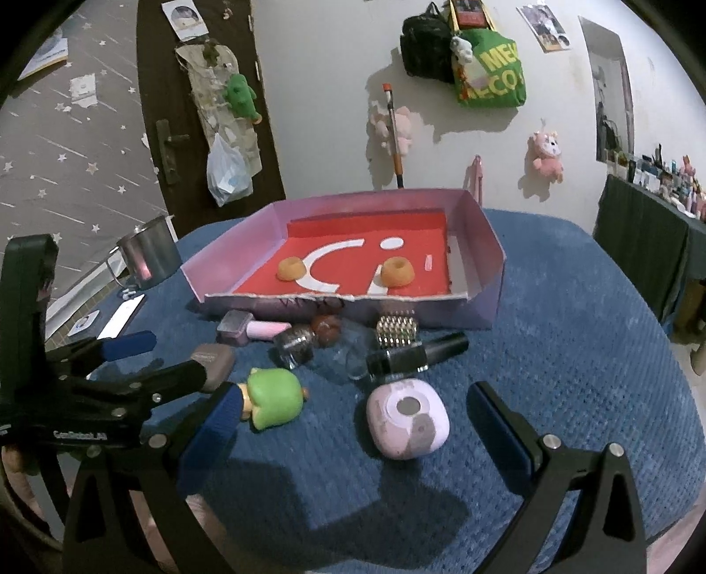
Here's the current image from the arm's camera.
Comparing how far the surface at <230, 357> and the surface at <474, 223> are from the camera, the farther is the surface at <474, 223>.
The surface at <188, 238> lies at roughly 0.631 meters from the camera.
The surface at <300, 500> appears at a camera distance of 0.126 meters.
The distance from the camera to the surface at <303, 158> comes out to 1.312 meters.
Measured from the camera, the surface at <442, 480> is 0.124 meters away.
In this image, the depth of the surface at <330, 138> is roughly 1.206 meters.
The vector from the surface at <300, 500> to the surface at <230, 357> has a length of 0.137 meters.
